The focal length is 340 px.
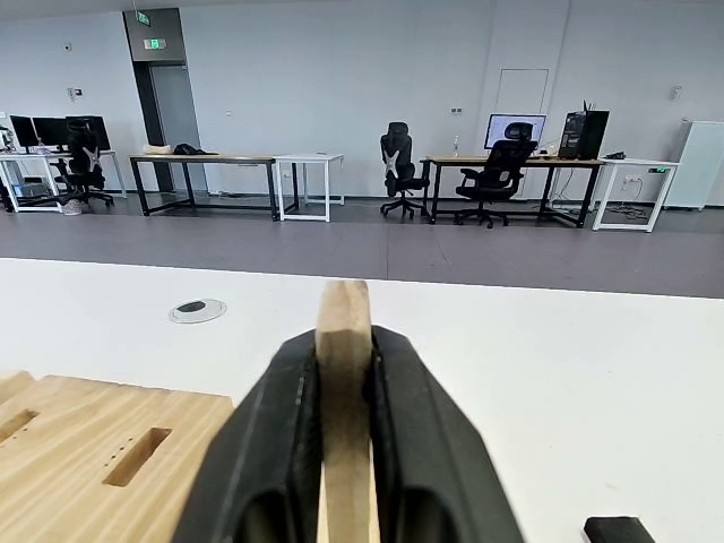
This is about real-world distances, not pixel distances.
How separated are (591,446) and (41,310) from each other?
0.539 metres

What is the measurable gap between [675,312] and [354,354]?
1.562 feet

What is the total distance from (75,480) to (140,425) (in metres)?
0.032

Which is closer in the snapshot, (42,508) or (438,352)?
(42,508)

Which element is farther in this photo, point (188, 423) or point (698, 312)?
point (698, 312)

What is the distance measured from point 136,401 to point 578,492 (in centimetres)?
25.2

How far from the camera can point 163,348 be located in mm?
320

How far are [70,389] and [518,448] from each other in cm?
27.4

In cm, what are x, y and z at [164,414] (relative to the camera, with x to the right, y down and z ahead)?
(-9.9, 5.9, 17.9)

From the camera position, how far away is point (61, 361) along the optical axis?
0.303 meters

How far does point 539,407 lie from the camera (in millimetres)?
255

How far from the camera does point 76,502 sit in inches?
5.39

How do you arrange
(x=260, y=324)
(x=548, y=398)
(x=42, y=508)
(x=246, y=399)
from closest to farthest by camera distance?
(x=246, y=399), (x=42, y=508), (x=548, y=398), (x=260, y=324)

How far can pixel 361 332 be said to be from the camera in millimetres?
76

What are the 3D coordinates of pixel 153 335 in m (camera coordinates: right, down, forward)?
(-0.201, 0.034, 0.341)

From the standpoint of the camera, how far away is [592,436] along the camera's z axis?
0.231 meters

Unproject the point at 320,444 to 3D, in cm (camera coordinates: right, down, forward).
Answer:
(-0.8, 3.2, 7.8)

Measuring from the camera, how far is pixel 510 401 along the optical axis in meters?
0.261

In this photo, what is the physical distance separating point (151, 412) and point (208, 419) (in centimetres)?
3.1

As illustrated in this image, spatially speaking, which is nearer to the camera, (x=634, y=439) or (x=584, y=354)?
(x=634, y=439)

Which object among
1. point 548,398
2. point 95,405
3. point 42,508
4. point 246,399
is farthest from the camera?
point 548,398

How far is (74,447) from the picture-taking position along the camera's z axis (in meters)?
0.160

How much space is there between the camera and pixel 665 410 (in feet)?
0.829
